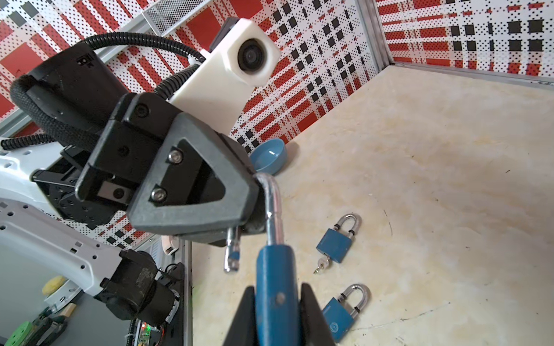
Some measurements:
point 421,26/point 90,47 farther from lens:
Point 421,26.
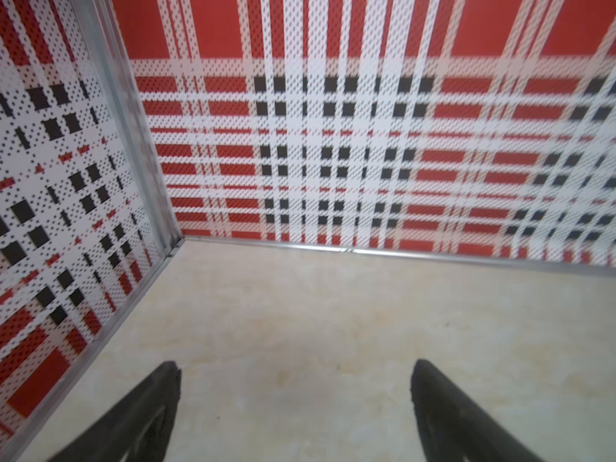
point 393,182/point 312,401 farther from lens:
Point 393,182.
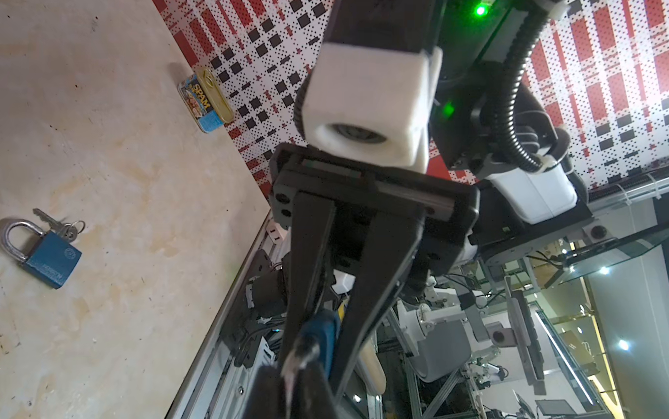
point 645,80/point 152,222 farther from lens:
Point 645,80.
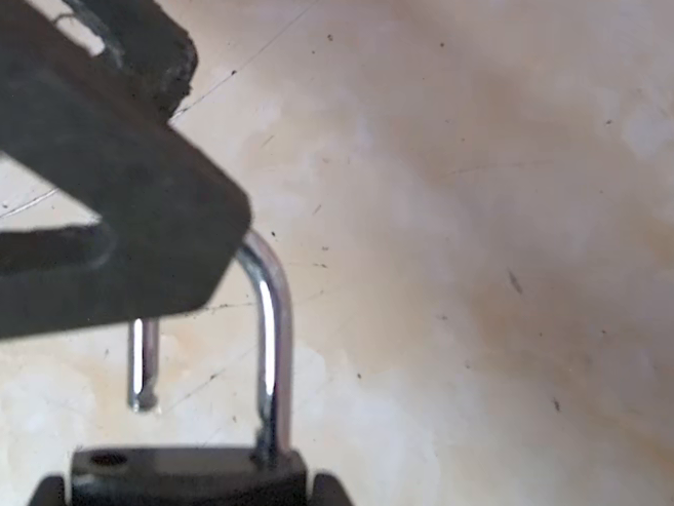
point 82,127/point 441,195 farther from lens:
Point 441,195.
